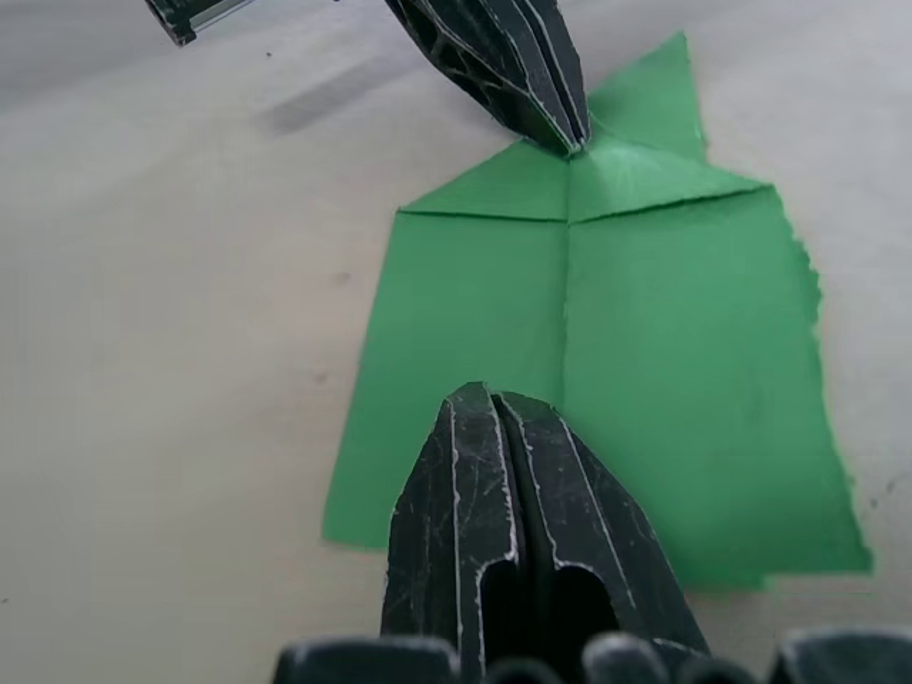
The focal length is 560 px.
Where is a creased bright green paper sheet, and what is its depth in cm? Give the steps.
Pixel: (683, 372)
Edge pixels: (354, 386), (819, 293)
Apparent size = √((819 − 354)² + (386 − 293)²) = 474 px
True size ≈ 9.2 cm
Depth = focal length × true size / apparent size = 560 × 9.2 / 474 = 10.9 cm
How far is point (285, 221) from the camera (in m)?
0.138
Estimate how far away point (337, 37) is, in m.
0.173
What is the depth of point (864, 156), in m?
0.121
